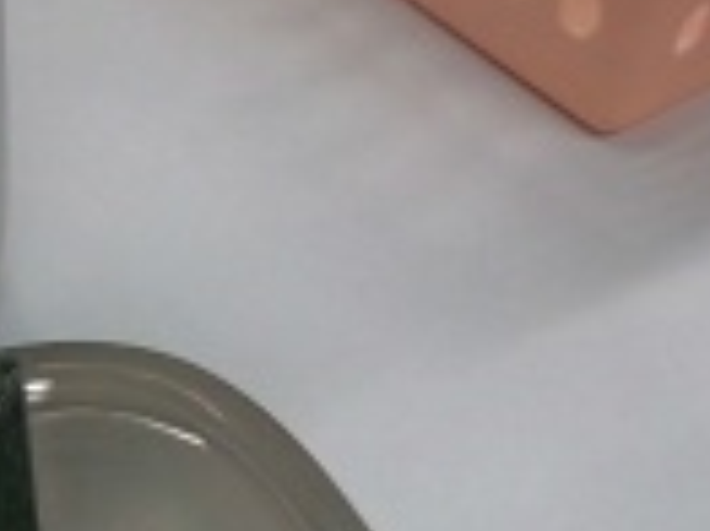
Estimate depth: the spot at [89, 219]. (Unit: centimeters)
Estimated at 19.0 centimeters.
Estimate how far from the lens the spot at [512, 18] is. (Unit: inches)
It's roughly 8.9 inches from the lens.
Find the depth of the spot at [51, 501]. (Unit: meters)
The camera is 0.147 meters from the spot at [51, 501].
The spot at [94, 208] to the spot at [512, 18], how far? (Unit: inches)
approx 3.4 inches
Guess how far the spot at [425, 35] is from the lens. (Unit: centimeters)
About 24.0 centimeters from the camera.
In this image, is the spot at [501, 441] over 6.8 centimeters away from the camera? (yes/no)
yes
